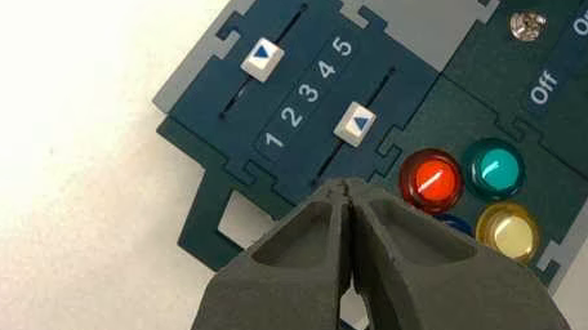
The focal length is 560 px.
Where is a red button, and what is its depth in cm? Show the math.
Location: (430, 178)
Opposite edges: (400, 181), (462, 181)
Span in the image = 462 - 400 = 62 px
Physical span ≈ 3.1 cm
Distance from the camera = focal length · physical span / span in the image = 560 · 3.1 / 62 = 28.0 cm
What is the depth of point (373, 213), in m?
0.11
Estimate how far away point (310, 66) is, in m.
0.29
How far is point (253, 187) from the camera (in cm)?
27.4
